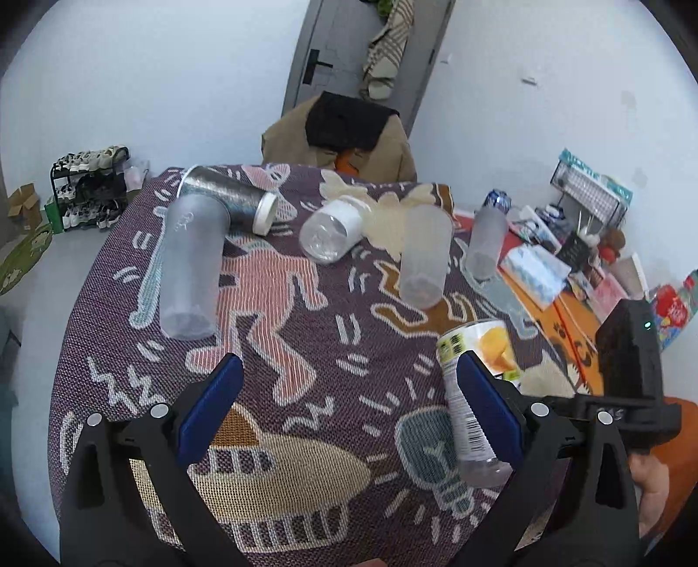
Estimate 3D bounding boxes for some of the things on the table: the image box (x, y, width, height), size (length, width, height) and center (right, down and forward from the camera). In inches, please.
1. frosted plastic cup: [159, 194, 71, 146]; [5.7, 2.8, 3.0]; [-6.4, -0.7, 9.6] in

